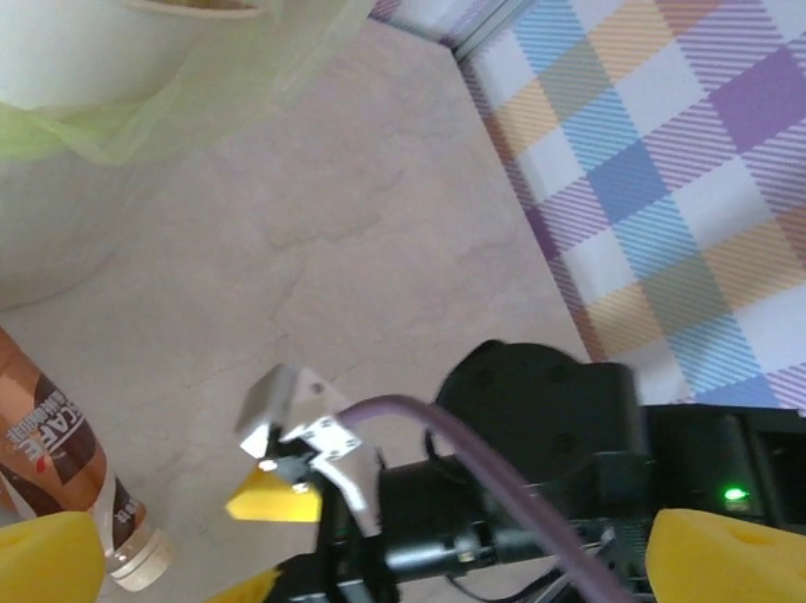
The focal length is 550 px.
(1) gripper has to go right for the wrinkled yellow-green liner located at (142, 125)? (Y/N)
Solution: N
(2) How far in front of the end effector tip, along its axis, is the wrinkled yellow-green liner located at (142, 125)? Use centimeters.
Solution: 11.4 cm
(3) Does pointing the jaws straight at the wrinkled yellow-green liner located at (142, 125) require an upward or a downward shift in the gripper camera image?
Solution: up
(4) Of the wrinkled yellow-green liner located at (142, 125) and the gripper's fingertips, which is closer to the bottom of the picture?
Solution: the gripper's fingertips
